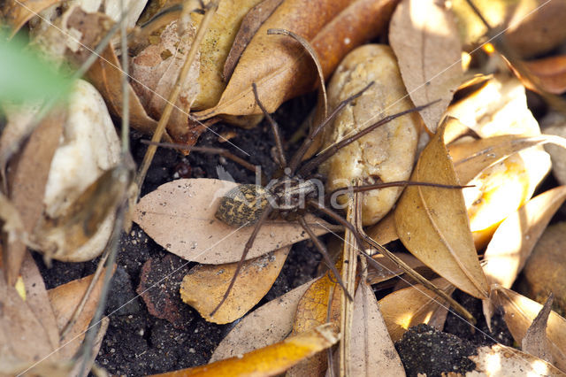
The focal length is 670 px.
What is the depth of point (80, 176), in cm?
11.2
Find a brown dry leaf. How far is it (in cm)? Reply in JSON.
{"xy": [201, 226], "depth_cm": 13.1}
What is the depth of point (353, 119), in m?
0.142
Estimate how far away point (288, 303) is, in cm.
13.0
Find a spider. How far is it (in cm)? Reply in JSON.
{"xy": [305, 196], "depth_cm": 14.1}
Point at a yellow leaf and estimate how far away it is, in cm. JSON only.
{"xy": [439, 221], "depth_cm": 13.1}
